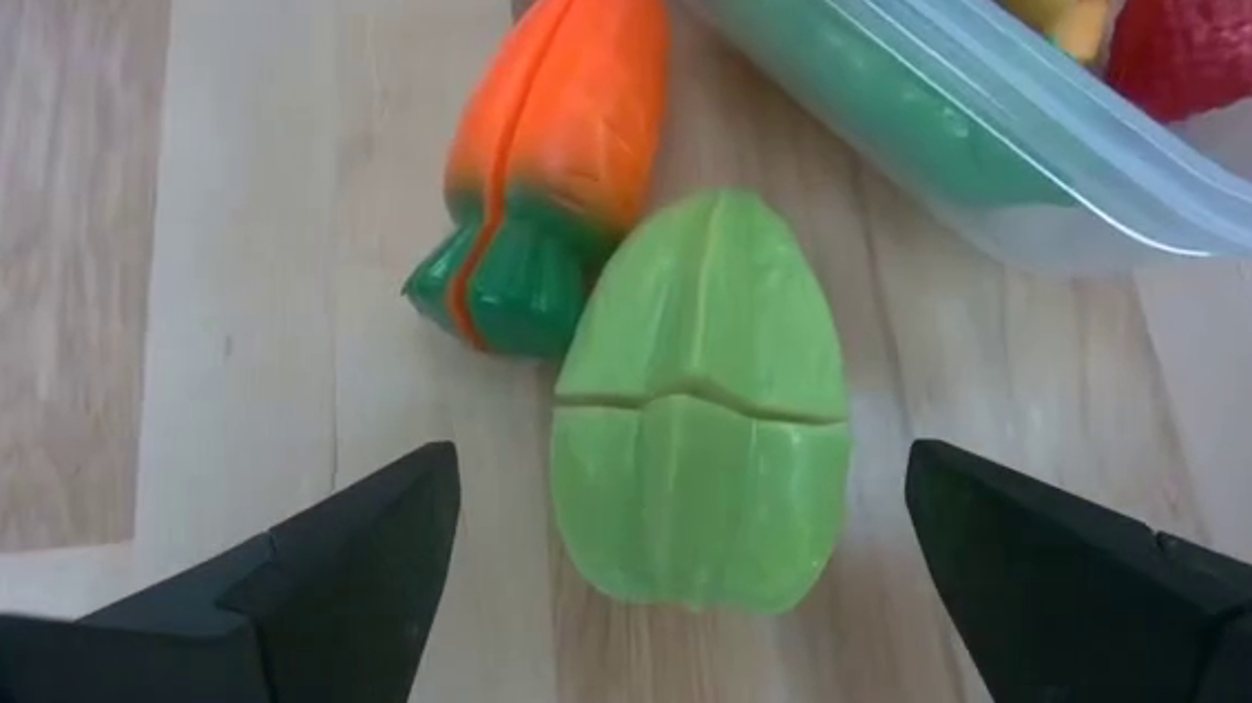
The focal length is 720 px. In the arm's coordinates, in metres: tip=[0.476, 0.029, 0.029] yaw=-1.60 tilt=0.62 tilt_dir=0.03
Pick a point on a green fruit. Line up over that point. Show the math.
Green fruit: pixel (700, 432)
Going straight down, the gripper lands at: (685, 472)
Gap right in the image ≈ 0.003 m
Gap up in the image ≈ 0.006 m
Image right, in the arm's axes = (cos(yaw), sin(yaw)) = (cos(-1.60), sin(-1.60)) = (-0.029, -1.000)
Image up, in the arm's axes = (-sin(yaw), cos(yaw)) = (1.000, -0.029)
Move = gap right · image right + gap up · image up = 0.003 · (-0.029, -1.000) + 0.006 · (1.000, -0.029) = (0.006, -0.003) m
Goal = tip + move = (0.476, 0.029) + (0.006, -0.003) = (0.482, 0.026) m
Length of the move = √(0.006² + (-0.003)²) = 0.007 m
Lined up to begin with (within 0.02 m)? 0.007 < 0.02, so yes
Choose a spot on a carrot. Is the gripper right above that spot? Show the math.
Carrot: pixel (558, 131)
Going straight down, the gripper lands at: (685, 472)
Gap right in the image ≈ -0.022 m
Gap up in the image ≈ 0.060 m
Image right, in the arm's axes = (cos(yaw), sin(yaw)) = (cos(-1.60), sin(-1.60)) = (-0.029, -1.000)
Image up, in the arm's axes = (-sin(yaw), cos(yaw)) = (1.000, -0.029)
Move = gap right · image right + gap up · image up = -0.022 · (-0.029, -1.000) + 0.060 · (1.000, -0.029) = (0.061, 0.020) m
Goal = tip + move = (0.476, 0.029) + (0.061, 0.020) = (0.537, 0.049) m
Length of the move = √(0.061² + 0.020²) = 0.064 m
Lined up (within 0.02 m)? 0.064 ≥ 0.02, so no
